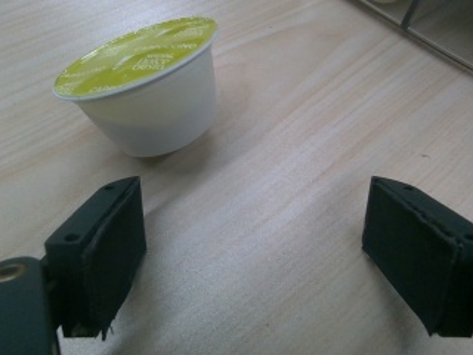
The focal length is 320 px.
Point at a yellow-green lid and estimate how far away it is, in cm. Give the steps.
Position in the image: (152, 51)
Edges: (54, 91), (215, 26)
Size in the image = √((215 − 54)² + (91 − 26)²) = 174 px
Actual size ≈ 5.3 cm
Distance = focal length × actual size / size in the image = 320 × 5.3 / 174 = 9.7 cm
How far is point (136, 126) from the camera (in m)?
0.099
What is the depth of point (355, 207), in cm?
11.4
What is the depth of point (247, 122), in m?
0.133
